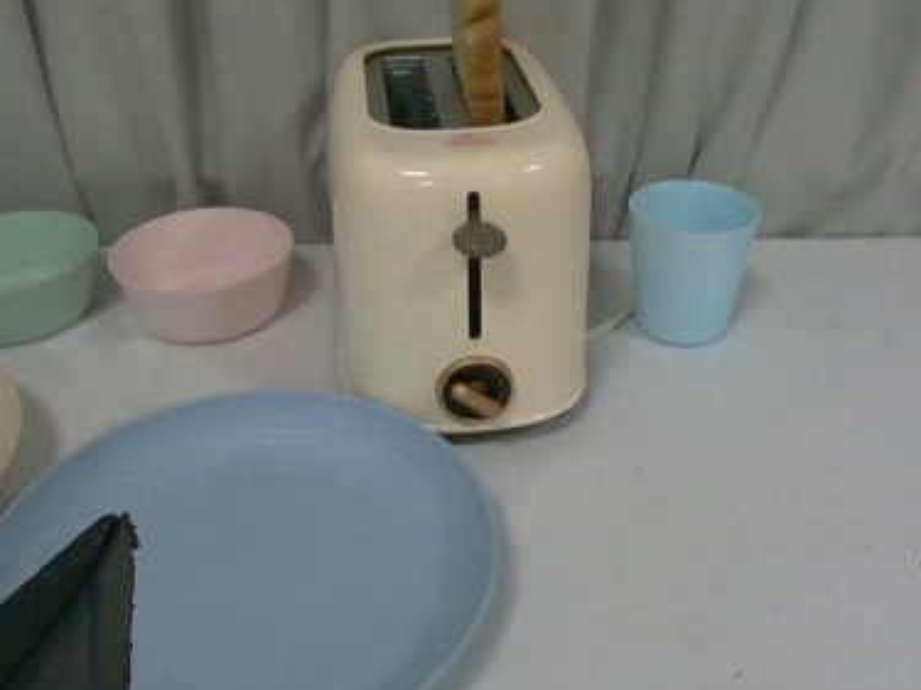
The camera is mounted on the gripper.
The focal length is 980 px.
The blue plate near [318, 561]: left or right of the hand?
left
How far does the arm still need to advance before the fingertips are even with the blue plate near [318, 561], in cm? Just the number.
25.1
